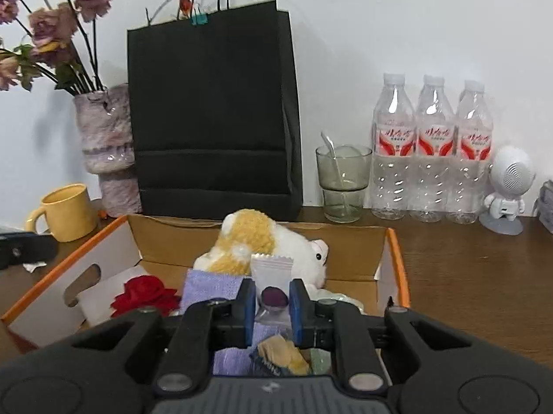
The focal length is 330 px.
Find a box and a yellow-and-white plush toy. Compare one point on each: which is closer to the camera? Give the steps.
Box: at (364, 260), depth ≈ 34.9 cm
Yellow-and-white plush toy: at (248, 233), depth ≈ 30.8 cm
Comparison: 30.8 < 34.9
Closer to the camera: yellow-and-white plush toy
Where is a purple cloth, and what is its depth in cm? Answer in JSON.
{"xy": [201, 286], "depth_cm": 29.0}
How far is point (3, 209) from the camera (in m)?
0.901
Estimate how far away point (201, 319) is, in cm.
8.3
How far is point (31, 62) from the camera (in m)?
0.430
